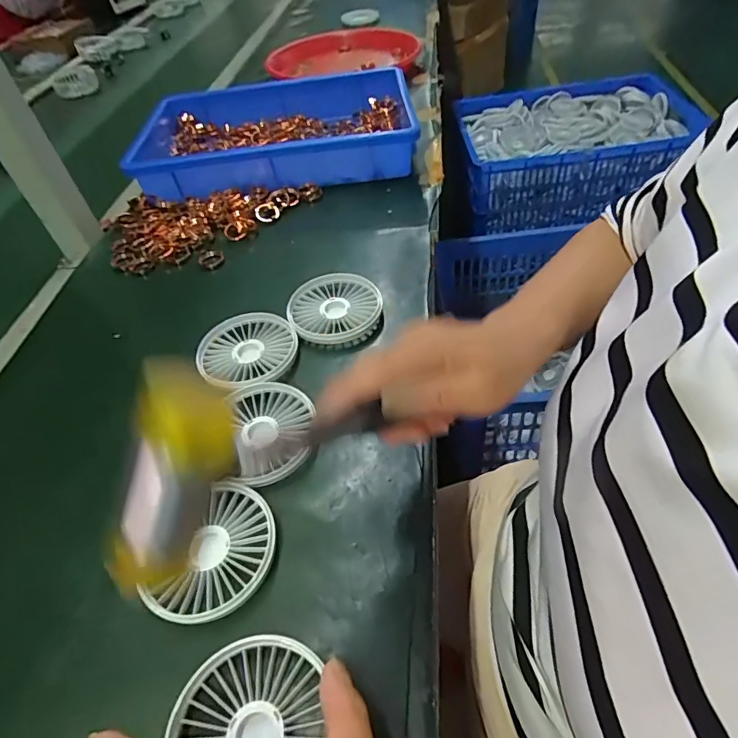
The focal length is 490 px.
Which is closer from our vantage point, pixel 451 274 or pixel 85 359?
pixel 85 359

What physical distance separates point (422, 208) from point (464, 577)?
16.27 inches

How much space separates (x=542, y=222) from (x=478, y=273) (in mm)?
445

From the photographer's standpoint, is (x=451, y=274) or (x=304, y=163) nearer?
(x=304, y=163)

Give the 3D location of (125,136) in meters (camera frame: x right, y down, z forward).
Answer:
(-0.602, -0.573, 1.204)

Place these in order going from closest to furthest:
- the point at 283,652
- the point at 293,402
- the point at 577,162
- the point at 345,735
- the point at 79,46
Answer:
the point at 345,735 → the point at 283,652 → the point at 293,402 → the point at 79,46 → the point at 577,162

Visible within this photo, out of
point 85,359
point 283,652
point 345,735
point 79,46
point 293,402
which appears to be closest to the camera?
point 345,735

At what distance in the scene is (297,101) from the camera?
0.72m

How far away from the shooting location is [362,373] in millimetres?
233

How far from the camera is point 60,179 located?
50.8 centimetres

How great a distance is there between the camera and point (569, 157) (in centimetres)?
131.7

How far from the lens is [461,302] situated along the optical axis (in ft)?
3.84

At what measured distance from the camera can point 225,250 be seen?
1.781 feet

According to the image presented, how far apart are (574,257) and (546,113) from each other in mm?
1456

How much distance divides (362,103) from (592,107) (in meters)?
1.15

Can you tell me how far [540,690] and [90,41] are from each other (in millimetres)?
1309

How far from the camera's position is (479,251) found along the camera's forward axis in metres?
1.10

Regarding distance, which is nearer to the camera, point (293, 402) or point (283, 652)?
point (283, 652)

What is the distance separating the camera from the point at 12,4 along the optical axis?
1.19 m

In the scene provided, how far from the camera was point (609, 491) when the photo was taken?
0.690 feet

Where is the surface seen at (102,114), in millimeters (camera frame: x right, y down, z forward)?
(-592, -564, 1083)

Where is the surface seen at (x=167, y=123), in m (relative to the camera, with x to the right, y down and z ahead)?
(-0.294, -0.358, 0.712)

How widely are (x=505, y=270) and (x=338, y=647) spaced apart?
3.290 feet
